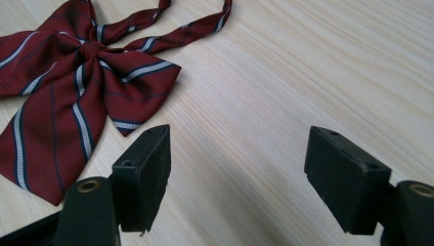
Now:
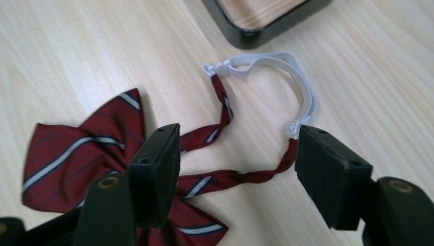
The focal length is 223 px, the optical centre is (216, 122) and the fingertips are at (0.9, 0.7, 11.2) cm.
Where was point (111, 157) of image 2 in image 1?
[63, 36]
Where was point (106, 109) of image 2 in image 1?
[59, 11]
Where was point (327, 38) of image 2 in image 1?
out of view
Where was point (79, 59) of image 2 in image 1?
out of view
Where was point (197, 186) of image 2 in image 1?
[145, 43]
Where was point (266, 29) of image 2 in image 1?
out of view
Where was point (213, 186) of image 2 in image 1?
[163, 42]
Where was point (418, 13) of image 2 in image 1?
out of view
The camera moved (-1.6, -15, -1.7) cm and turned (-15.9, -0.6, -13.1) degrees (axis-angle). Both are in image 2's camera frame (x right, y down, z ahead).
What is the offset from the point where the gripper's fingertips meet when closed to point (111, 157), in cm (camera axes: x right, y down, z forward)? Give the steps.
Match in image 1: (63, 36)
Lens distortion: small
Corrected for the turn = (63, 36) rotated by (15.9, 0.6, 13.1) degrees = (73, -86)
Parallax in y = -86 - 157 = -243 px
Pixels from centre = -86 - 122 = -208 px
Depth = (focal length * move down - pixels from centre * move ahead) / parallax = (223 * (-15) - (-208) * (-1.7)) / (-243) = (-3345 - 353.6) / (-243) = -3698.6 / (-243) = 15.2 cm
Right of the camera = (x - centre x) * depth / focal length = (111 - 216) * 15.2 / 223 = -7.2 cm
Down from the camera = (y - centre y) * depth / focal length = (157 - 122) * 15.2 / 223 = 2.4 cm
Offset = (right, down, depth) - fingertips = (-7.2, 2.4, 15.2) - (0.9, 0.7, 11.2) = (-8.1, 1.7, 4.0) cm
Between the fingers? no
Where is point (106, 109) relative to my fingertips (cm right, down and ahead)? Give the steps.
Match in image 1: (59, 11)
Lens distortion: small
Corrected for the turn = (59, 11) rotated by (15.9, 0.6, 13.1) degrees = (69, -124)
Parallax in y = -124 - 109 = -233 px
Pixels from centre = -124 - 122 = -246 px
Depth = (focal length * move down - pixels from centre * move ahead) / parallax = (223 * (-15) - (-246) * (-1.7)) / (-233) = (-3345 - 418.2) / (-233) = -3763.2 / (-233) = 16.2 cm
Right of the camera = (x - centre x) * depth / focal length = (106 - 216) * 16.2 / 223 = -8.0 cm
Down from the camera = (y - centre y) * depth / focal length = (109 - 122) * 16.2 / 223 = -0.9 cm
Offset = (right, down, depth) - fingertips = (-8.0, -0.9, 16.2) - (0.9, 0.7, 11.2) = (-8.9, -1.6, 5.0) cm
Between the fingers? no
